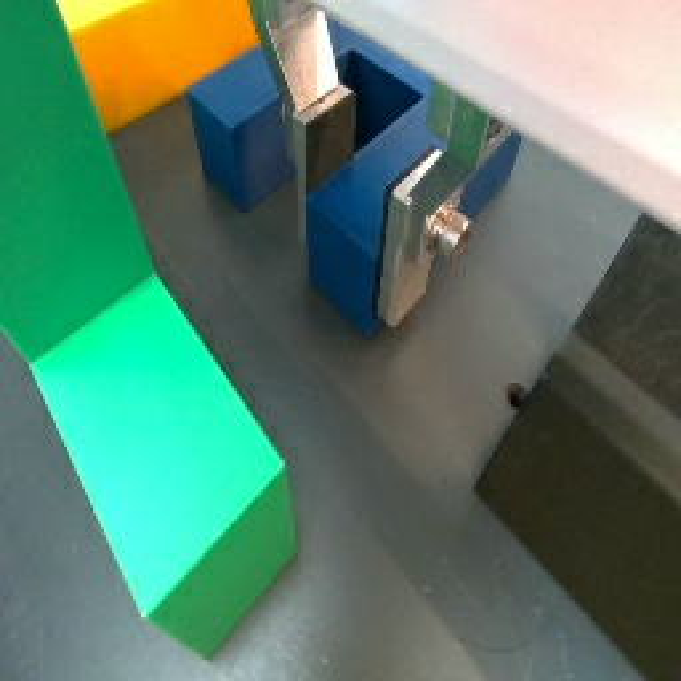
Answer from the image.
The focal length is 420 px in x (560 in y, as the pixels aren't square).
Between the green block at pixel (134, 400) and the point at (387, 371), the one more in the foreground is the green block at pixel (134, 400).
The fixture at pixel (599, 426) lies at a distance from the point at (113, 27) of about 0.21 metres.
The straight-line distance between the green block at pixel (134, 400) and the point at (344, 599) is 0.07 metres.
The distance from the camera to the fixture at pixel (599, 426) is 0.08 metres.
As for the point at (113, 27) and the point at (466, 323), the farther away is the point at (113, 27).
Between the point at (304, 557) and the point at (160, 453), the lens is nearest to the point at (160, 453).
